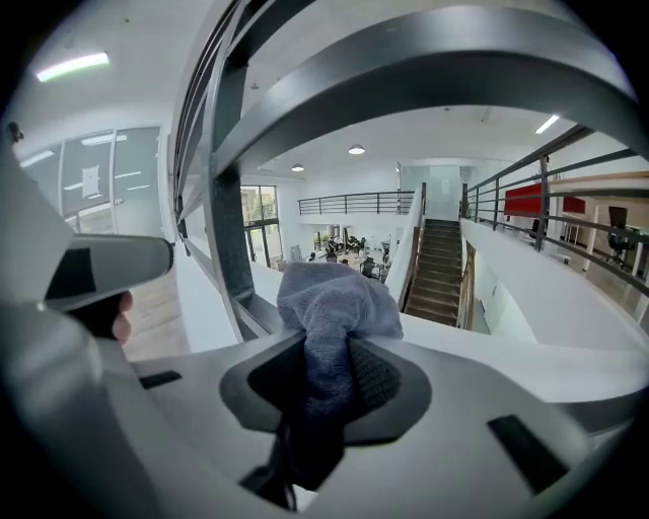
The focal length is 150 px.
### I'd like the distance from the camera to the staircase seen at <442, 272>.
approximately 3.50 meters

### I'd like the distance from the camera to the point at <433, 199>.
approximately 5.92 meters

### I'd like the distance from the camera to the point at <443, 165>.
approximately 5.26 meters

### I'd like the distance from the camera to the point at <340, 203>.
approximately 7.21 meters

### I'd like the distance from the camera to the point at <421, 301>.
approximately 3.31 meters

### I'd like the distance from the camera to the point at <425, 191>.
approximately 4.71 meters

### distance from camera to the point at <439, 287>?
approximately 3.31 meters

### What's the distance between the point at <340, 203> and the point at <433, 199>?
approximately 4.40 meters

